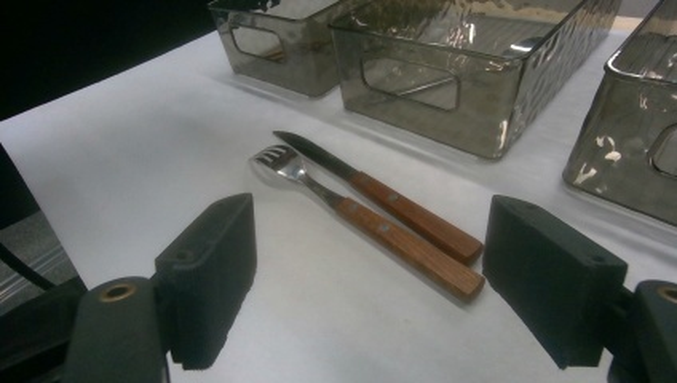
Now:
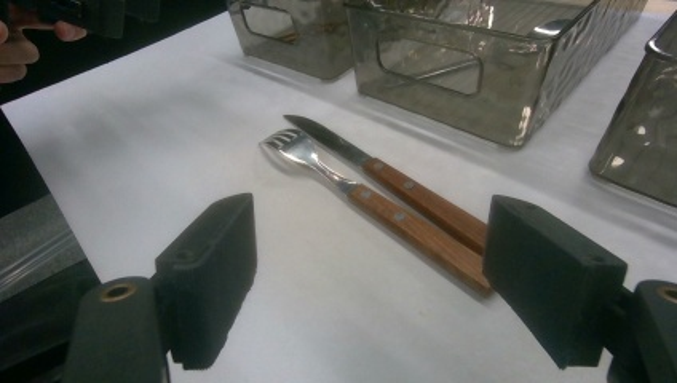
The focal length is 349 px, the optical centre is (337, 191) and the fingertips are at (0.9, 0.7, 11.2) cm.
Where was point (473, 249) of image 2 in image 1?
[455, 258]
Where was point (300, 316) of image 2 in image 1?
[291, 326]
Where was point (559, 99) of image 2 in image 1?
[534, 113]
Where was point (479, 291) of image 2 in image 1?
[461, 297]
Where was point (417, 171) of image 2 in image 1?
[400, 184]
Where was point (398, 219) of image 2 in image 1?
[383, 230]
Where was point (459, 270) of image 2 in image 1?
[441, 278]
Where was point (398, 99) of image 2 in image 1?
[382, 115]
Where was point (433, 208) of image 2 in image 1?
[417, 219]
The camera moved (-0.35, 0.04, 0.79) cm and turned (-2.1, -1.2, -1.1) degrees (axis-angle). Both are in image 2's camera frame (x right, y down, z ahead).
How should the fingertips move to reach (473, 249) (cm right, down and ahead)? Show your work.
In image 1: (455, 258)
Lens distortion: small
Corrected for the turn = (455, 258) rotated by (2.1, 1.2, 1.1) degrees = (461, 248)
Parallax in x = 461 - 473 = -12 px
Pixels from centre = 461 - 337 = 124 px
Depth = (focal length · move right - pixels from centre · move ahead) / parallax = (349 · (-0.35) - 124 · 0.79) / (-12) = (-122.15 - 97.96) / (-12) = -220.11 / (-12) = 18.3 cm
Right of the camera = (x - centre x) · depth / focal length = (473 - 337) · 18.3 / 349 = 7.1 cm
Down from the camera = (y - centre y) · depth / focal length = (249 - 191) · 18.3 / 349 = 3.0 cm
Offset = (right, down, depth) - fingertips = (7.1, 3.0, 18.3) - (0.9, 0.7, 11.2) = (6.2, 2.3, 7.1) cm
Is that point where the fingertips would close? no
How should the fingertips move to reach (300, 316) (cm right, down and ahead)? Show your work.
In image 1: (291, 326)
Lens distortion: small
Corrected for the turn = (291, 326) rotated by (2.1, 1.2, 1.1) degrees = (297, 310)
Parallax in y = 310 - 316 = -6 px, too small to triangulate
Depth by eye ≈ 17.7 cm
Right of the camera = (x - centre x) · depth / focal length = (300 - 337) · 17.7 / 349 = -1.9 cm
Down from the camera = (y - centre y) · depth / focal length = (316 - 191) · 17.7 / 349 = 6.3 cm
Offset = (right, down, depth) - fingertips = (-1.9, 6.3, 17.7) - (0.9, 0.7, 11.2) = (-2.8, 5.6, 6.5) cm
Is that point where the fingertips would close? no
